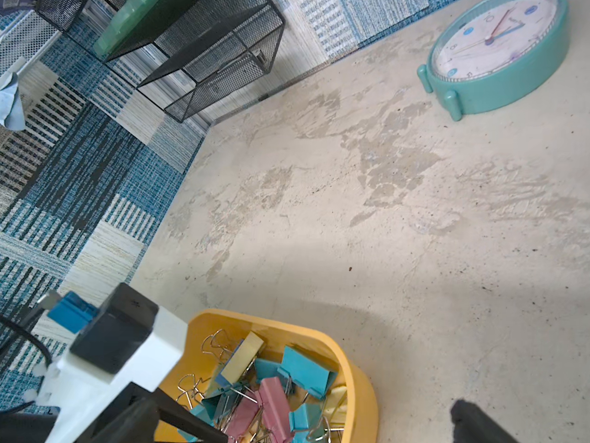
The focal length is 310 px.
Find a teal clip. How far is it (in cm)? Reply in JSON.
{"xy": [301, 368], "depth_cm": 28.5}
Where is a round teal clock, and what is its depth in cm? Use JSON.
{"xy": [498, 52], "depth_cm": 30.6}
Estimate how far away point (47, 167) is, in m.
0.66
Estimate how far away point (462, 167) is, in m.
0.31
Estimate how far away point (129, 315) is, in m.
0.16
